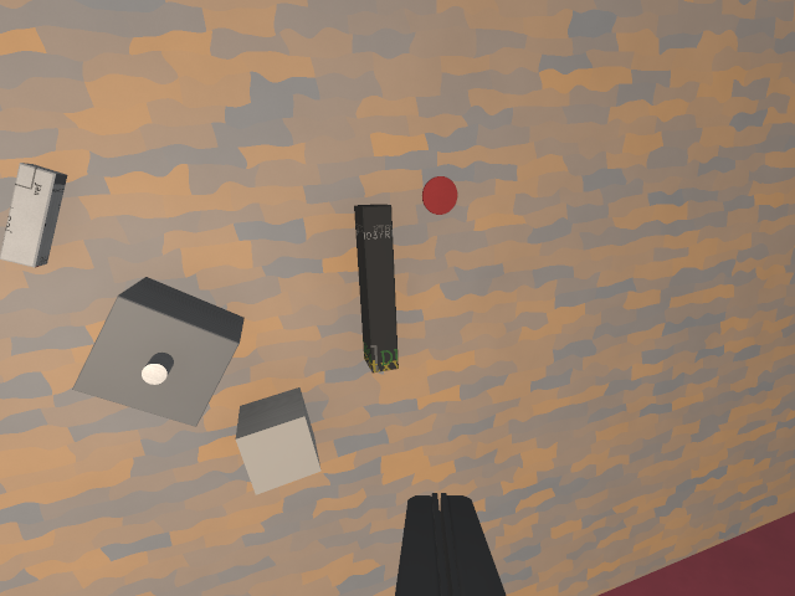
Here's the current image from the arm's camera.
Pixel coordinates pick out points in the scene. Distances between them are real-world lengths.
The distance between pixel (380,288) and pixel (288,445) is 11.1 centimeters.
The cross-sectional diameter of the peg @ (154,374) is 1.1 centimeters.
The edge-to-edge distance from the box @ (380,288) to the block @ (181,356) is 7.6 centimeters.
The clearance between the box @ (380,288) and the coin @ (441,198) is 3.0 centimeters.
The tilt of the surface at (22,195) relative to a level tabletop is 0 degrees.
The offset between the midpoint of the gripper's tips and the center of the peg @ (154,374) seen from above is 9.4 centimeters.
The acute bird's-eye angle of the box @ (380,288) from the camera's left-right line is 88 degrees.
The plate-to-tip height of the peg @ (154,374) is 1.5 centimeters.
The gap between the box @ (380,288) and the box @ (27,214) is 15.6 centimeters.
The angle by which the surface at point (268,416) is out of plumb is 0 degrees.
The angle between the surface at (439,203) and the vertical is 90 degrees.
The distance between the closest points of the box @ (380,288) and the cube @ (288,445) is 4.9 centimeters.
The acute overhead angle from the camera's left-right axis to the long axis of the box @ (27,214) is 70 degrees.
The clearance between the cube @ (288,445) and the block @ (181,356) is 2.4 centimeters.
